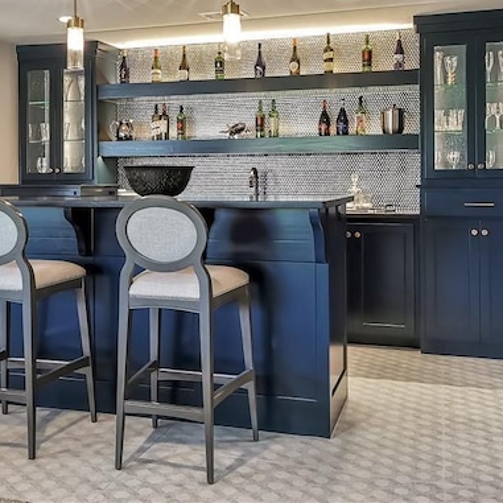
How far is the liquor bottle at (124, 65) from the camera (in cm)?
587.1
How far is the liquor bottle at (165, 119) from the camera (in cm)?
569.5
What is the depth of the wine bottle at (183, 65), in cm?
568.0
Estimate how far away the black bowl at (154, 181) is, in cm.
329.7
